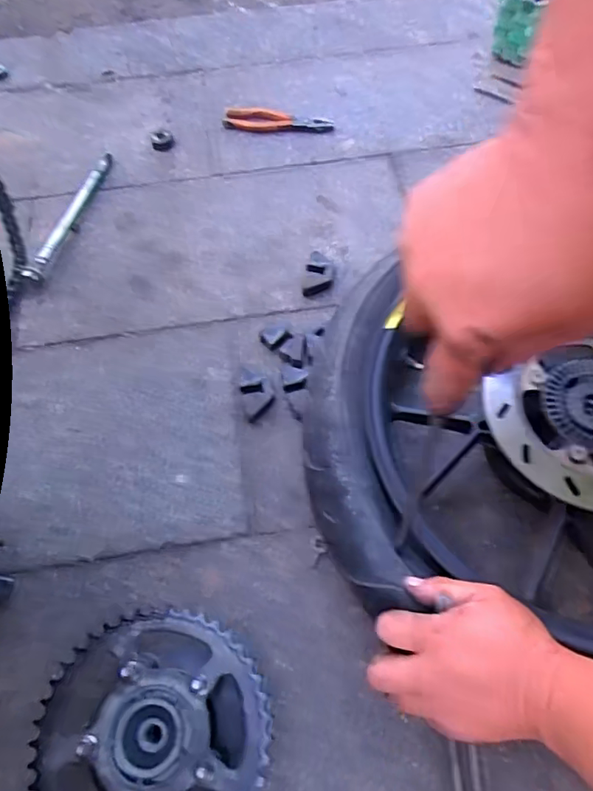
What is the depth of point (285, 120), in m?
0.929
